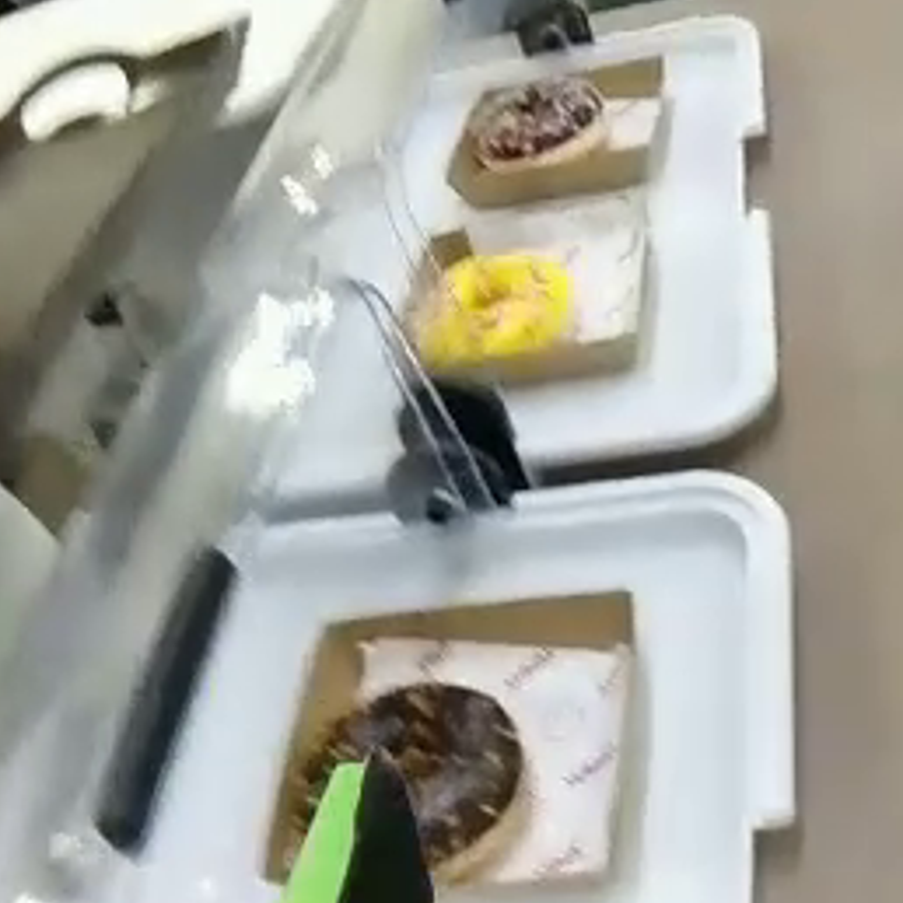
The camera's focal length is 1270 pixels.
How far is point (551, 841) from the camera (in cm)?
46.4
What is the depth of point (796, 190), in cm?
77.6
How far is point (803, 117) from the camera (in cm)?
84.1
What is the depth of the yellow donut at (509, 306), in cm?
71.7
